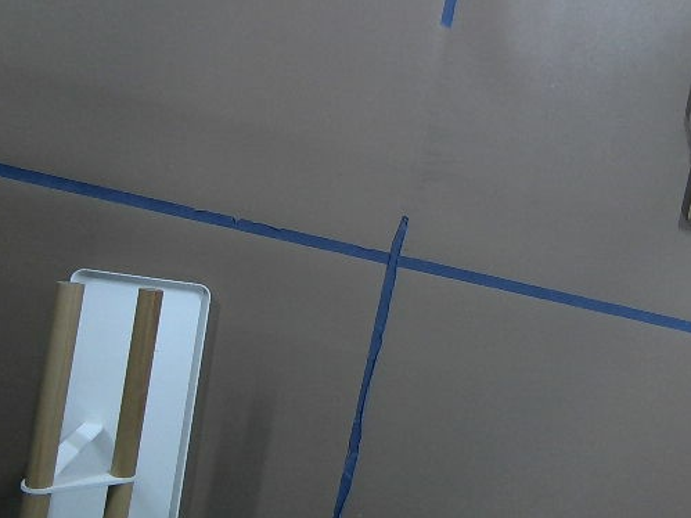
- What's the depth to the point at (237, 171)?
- It's roughly 0.525 m from the lens.
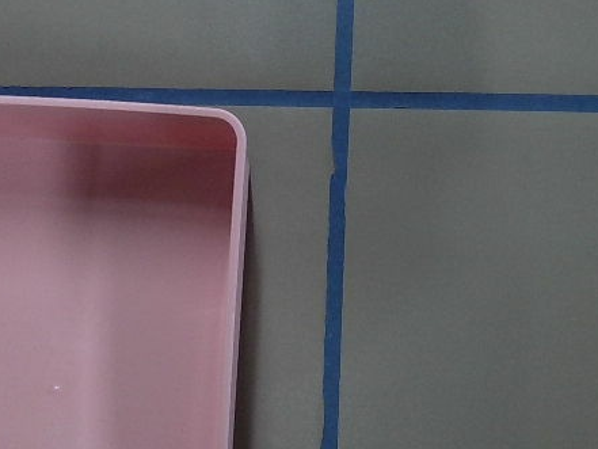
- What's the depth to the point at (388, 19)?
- It's roughly 0.378 m from the lens.
